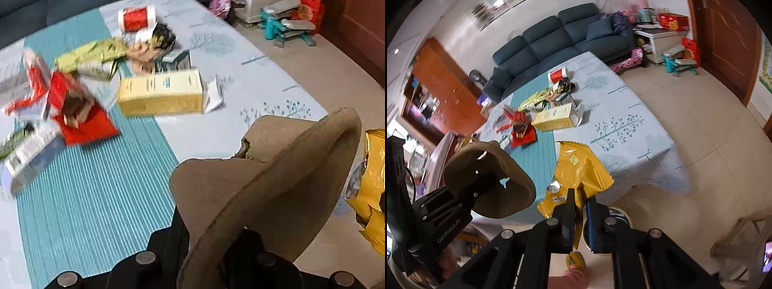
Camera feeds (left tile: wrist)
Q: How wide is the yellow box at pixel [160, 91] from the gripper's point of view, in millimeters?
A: 56 millimeters
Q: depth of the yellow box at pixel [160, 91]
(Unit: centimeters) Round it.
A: 33 centimeters
